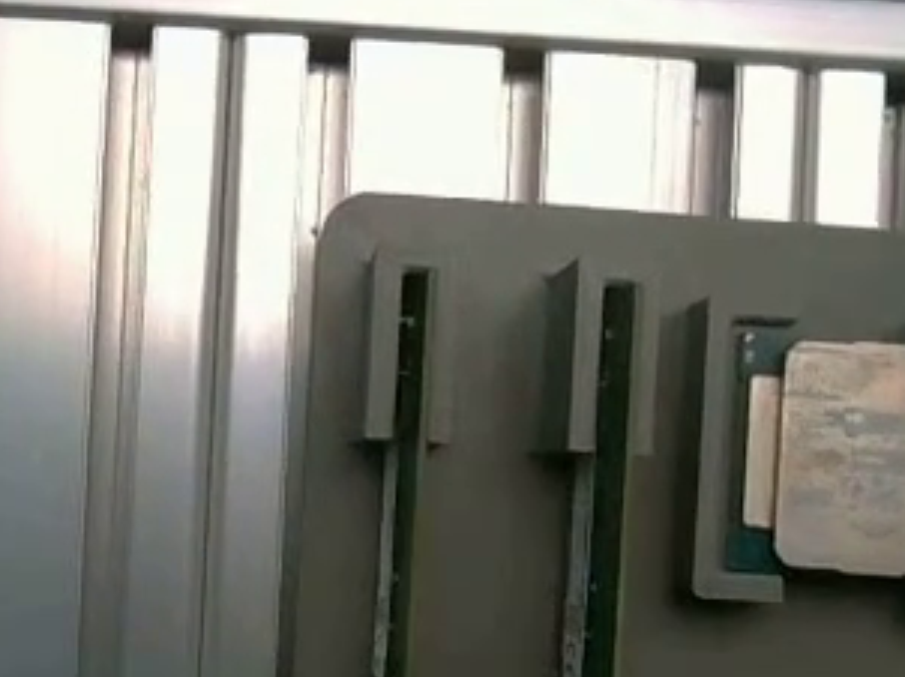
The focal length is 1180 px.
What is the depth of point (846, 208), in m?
0.242
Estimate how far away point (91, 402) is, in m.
0.238
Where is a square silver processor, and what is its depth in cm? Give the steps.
Position in the image: (885, 429)
Edges: (883, 576), (891, 346)
Size in pixels = √((891 − 883)² + (576 − 346)²) = 230 px
Actual size ≈ 4.3 cm
Distance from the camera = focal length × actual size / size in pixels = 1180 × 4.3 / 230 = 22.1 cm
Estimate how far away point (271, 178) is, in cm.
23.8
